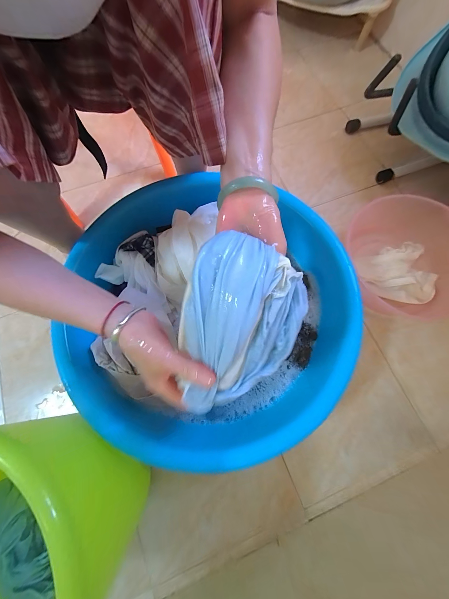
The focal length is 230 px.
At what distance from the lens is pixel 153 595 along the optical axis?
397mm

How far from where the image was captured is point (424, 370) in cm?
51.4

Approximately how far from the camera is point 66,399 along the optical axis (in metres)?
0.505

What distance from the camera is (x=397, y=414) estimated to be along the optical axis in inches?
19.31

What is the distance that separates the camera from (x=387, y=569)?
1.023 ft

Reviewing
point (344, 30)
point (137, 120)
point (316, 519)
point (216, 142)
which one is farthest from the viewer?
point (344, 30)

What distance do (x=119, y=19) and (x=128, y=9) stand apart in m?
0.017

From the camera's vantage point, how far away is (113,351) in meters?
0.370

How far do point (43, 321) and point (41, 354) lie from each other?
77 millimetres

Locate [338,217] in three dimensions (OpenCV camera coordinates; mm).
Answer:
(308, -221, 621)

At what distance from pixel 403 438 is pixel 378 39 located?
1.231m

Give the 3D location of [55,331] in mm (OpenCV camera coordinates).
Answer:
(-265, 50, 360)

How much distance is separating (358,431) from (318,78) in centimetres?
102.9

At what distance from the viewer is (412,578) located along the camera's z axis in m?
0.293

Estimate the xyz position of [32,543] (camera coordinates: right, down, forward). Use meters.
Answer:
(-0.276, 0.351, 0.331)

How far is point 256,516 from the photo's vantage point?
17.09 inches

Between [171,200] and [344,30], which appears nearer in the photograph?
[171,200]

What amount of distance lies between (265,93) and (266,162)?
0.076 meters

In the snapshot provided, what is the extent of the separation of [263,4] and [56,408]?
2.337ft

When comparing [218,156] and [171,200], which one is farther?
[171,200]

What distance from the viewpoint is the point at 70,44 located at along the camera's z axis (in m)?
0.239

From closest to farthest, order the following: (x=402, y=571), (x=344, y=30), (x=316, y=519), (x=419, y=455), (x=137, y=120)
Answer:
(x=402, y=571)
(x=316, y=519)
(x=419, y=455)
(x=137, y=120)
(x=344, y=30)

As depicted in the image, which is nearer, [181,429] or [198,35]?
[198,35]
